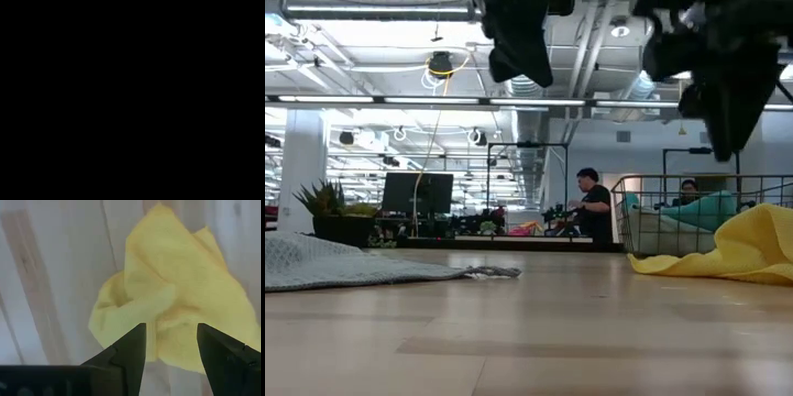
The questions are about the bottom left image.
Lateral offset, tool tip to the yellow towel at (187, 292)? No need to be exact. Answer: 0.03 meters to the right.
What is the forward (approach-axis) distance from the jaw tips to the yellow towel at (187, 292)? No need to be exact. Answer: 0.10 meters.
